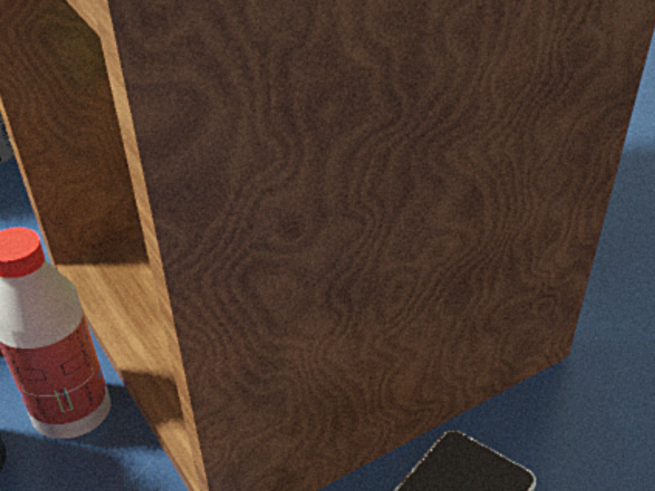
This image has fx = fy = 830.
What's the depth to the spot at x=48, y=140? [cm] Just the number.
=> 63.1
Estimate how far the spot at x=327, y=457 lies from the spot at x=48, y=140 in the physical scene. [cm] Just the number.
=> 30.6
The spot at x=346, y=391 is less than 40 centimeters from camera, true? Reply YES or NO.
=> NO
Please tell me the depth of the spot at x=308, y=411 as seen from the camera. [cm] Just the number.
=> 48.2
